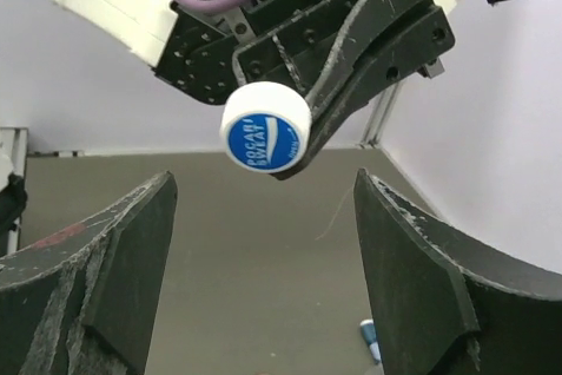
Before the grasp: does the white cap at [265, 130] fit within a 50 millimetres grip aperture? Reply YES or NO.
YES

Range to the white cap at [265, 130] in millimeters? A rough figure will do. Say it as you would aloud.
one hundred fifty-two millimetres

